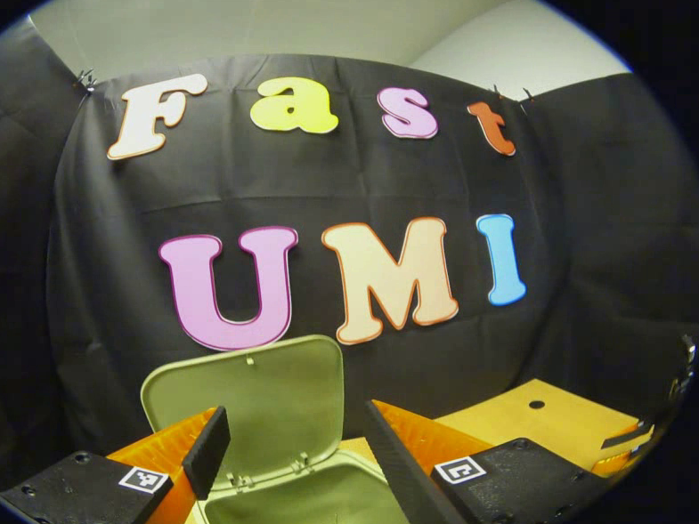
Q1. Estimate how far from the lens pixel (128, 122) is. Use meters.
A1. 0.472 meters.

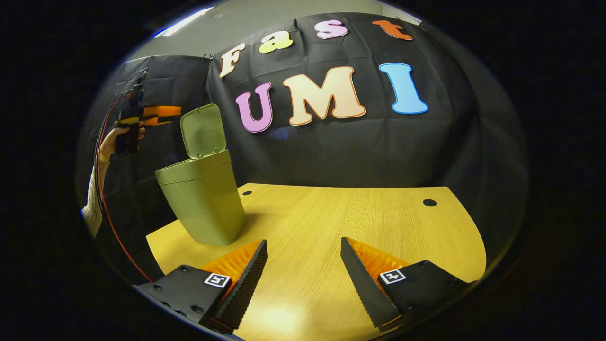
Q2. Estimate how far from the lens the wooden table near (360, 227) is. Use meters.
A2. 0.368 meters.

